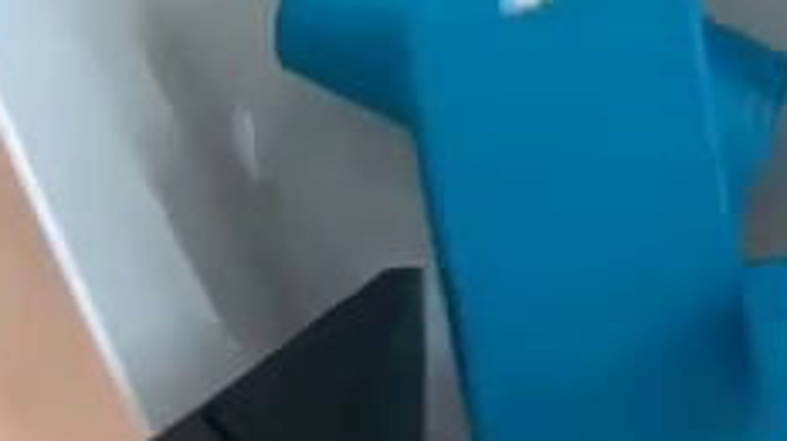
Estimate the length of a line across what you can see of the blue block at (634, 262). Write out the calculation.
True size ≈ 2.9 cm
Endpoints: (448, 298), (738, 243)
Size in pixels = √((738 - 448)² + (298 - 243)²) = 295 px
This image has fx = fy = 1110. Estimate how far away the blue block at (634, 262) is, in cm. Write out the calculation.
Depth = focal length × true size / size in pixels = 1110 × 2.9 / 295 = 10.9 cm
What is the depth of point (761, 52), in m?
0.136
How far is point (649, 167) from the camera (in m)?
0.107
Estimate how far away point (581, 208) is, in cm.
10.7
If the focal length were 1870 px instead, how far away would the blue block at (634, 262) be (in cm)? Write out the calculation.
Depth = focal length × true size / size in pixels = 1870 × 2.9 / 295 = 18.4 cm
